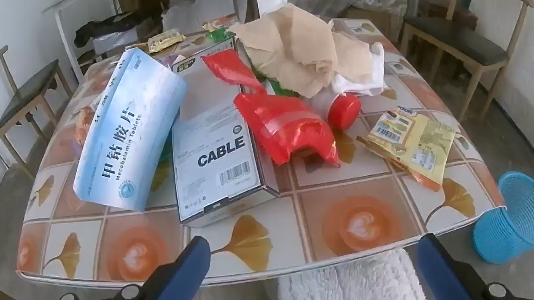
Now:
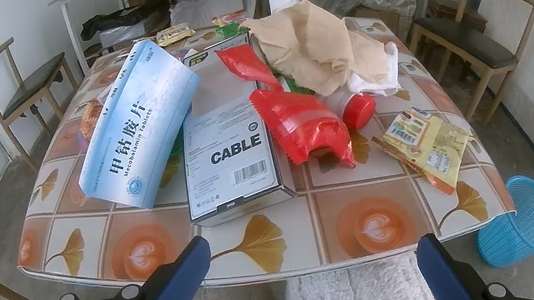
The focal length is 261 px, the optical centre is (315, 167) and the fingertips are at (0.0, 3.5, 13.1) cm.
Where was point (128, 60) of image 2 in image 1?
[117, 69]
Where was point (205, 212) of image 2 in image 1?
[193, 213]
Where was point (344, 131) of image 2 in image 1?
[327, 131]
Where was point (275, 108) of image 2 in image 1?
[258, 111]
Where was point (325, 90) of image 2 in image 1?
[309, 92]
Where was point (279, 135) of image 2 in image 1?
[261, 137]
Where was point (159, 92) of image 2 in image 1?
[148, 98]
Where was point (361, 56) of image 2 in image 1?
[346, 57]
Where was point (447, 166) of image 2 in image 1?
[433, 163]
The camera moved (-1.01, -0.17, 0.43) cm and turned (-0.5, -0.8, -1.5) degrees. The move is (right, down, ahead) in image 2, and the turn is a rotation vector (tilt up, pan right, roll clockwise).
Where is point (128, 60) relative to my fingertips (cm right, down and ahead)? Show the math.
Match in image 1: (117, 69)
Lens distortion: too large to triangulate
Estimated depth ≈ 15.4 cm
Right of the camera ≈ -14.8 cm
Down from the camera ≈ -8.5 cm
Offset = (right, down, depth) - fingertips = (-14.8, -8.5, 15.4) - (0.0, 3.5, 13.1) = (-14.8, -12.0, 2.3) cm
If I closed now, would that point be between the fingertips? no
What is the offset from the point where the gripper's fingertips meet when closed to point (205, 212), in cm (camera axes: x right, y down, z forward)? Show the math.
Match in image 1: (193, 213)
Lens distortion: too large to triangulate
Estimated depth ≈ 17.2 cm
Right of the camera ≈ -7.8 cm
Down from the camera ≈ 3.2 cm
Offset = (right, down, depth) - fingertips = (-7.8, 3.2, 17.2) - (0.0, 3.5, 13.1) = (-7.8, -0.3, 4.1) cm
If I closed now, would that point be between the fingertips? no
